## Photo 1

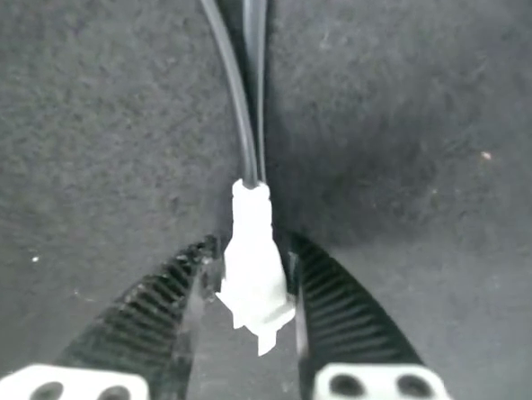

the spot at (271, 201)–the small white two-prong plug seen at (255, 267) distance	1.9 centimetres
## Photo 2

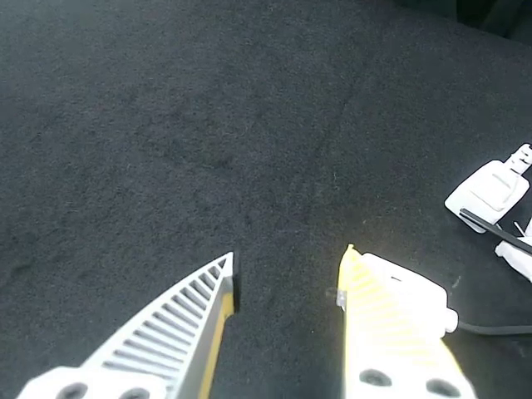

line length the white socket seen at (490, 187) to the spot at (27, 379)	26.6 centimetres
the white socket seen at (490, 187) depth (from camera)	22.6 centimetres
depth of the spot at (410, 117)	29.2 centimetres
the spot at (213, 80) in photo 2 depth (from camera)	29.6 centimetres
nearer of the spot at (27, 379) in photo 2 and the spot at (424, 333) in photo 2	The spot at (424, 333) in photo 2
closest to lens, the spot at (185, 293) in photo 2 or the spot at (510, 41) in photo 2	The spot at (185, 293) in photo 2
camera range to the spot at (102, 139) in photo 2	25.5 centimetres
